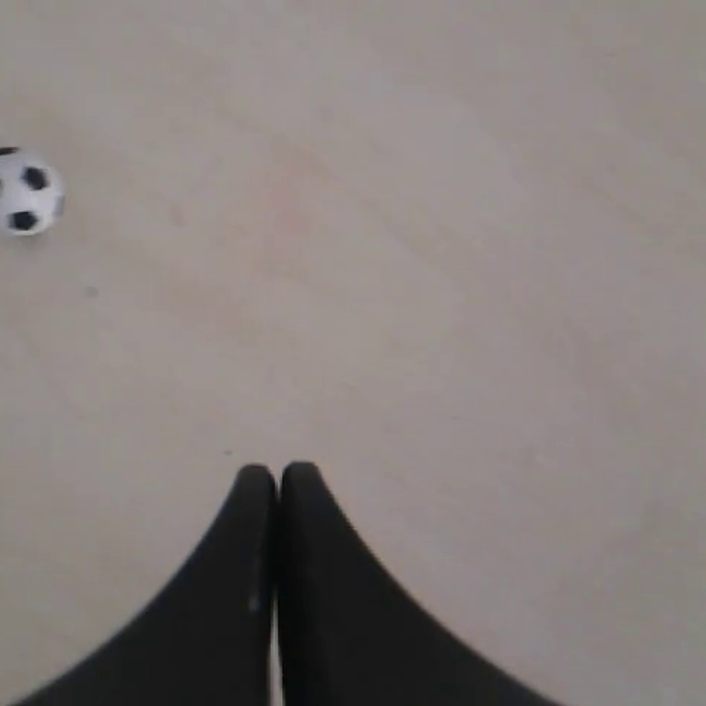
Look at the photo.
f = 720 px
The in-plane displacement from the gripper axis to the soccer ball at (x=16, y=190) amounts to 4.0 inches left and 0.9 inches up.
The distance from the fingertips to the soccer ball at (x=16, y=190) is 8.2 inches.
